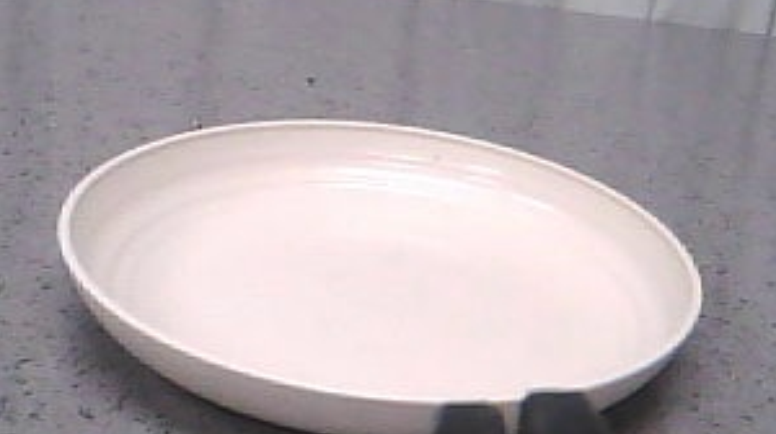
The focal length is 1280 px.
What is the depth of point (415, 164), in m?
0.49
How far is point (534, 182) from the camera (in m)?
0.48
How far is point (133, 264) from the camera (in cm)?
40.0
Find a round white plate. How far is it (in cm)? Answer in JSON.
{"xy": [329, 277], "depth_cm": 41.8}
